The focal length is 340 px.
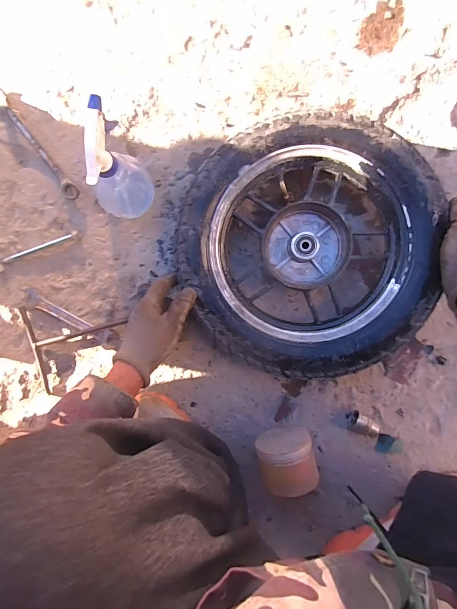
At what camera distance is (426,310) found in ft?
1.50

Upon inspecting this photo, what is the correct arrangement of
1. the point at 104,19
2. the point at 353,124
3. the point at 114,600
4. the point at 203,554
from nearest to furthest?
the point at 114,600
the point at 203,554
the point at 353,124
the point at 104,19

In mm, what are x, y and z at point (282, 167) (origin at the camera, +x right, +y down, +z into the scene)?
(75, -197, 476)

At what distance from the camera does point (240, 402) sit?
1.806 ft

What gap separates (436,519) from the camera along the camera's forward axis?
45.6cm

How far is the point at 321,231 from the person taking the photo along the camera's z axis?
50.3 centimetres

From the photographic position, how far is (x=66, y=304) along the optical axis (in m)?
0.55

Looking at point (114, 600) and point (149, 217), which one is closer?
point (114, 600)

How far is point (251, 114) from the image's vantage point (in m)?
0.52

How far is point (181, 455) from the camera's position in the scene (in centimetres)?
24.1

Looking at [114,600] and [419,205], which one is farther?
[419,205]

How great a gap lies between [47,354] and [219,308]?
311 mm

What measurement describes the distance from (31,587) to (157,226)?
1.566ft

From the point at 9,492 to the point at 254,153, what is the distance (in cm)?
44.7

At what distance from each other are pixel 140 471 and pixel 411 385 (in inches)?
19.56

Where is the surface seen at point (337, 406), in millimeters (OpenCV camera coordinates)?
(173, 164, 561)

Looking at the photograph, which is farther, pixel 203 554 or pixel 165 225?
pixel 165 225

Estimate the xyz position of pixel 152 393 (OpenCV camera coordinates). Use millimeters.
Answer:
(-127, 144, 549)

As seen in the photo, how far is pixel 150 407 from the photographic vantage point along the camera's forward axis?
522 millimetres

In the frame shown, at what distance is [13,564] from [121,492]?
5.3cm

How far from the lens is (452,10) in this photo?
50.4cm

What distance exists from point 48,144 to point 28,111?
0.203 feet

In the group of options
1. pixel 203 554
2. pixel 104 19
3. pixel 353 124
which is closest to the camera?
pixel 203 554
